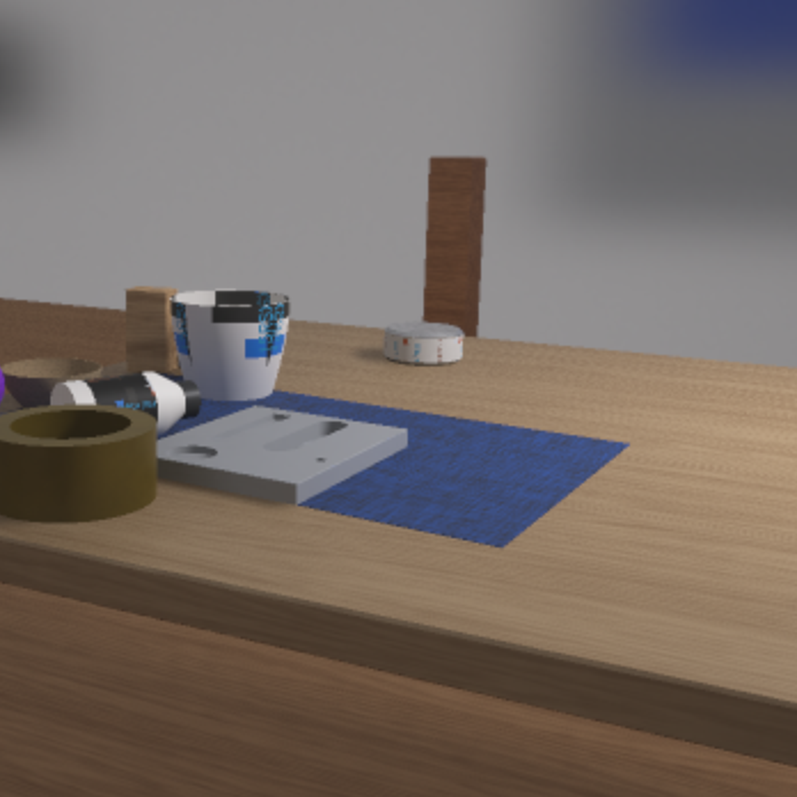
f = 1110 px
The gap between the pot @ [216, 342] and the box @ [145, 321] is 4.6cm.
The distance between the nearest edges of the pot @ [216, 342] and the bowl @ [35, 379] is 7.1cm.
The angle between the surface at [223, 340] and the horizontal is 82 degrees.
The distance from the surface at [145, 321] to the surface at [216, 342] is 15.3cm.
